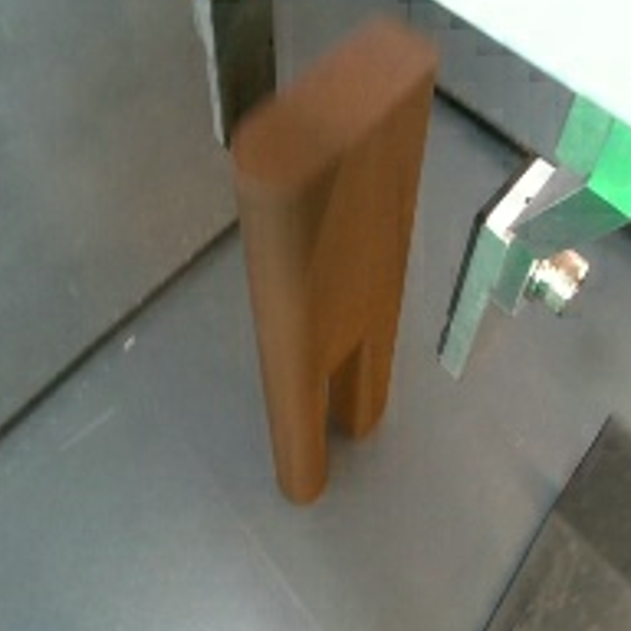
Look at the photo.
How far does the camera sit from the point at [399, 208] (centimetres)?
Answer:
16.4
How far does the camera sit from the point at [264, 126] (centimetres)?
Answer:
13.0
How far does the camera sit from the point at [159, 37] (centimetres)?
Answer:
28.2
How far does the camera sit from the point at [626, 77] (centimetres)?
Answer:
6.7
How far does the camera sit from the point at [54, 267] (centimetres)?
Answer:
26.0
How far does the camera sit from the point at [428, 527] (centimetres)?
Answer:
23.5
